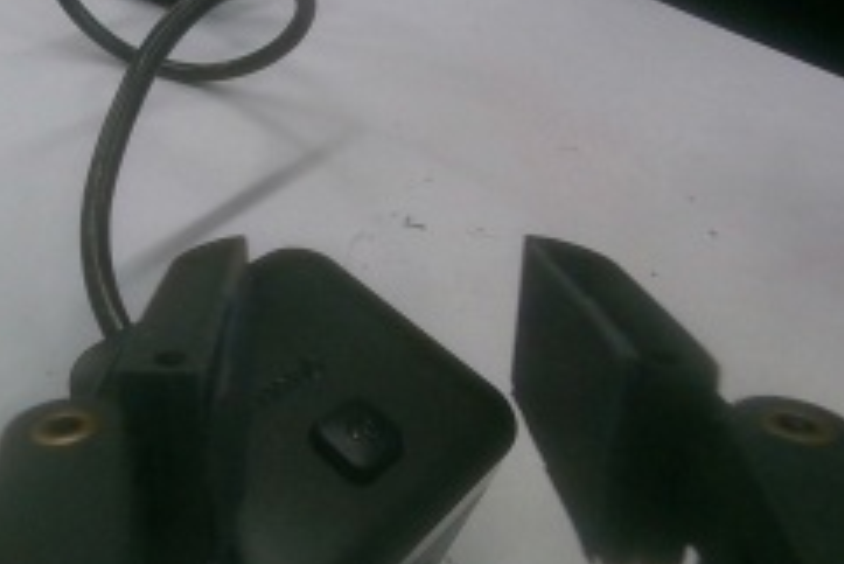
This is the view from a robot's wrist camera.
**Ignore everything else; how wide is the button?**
The button: about 12 mm.

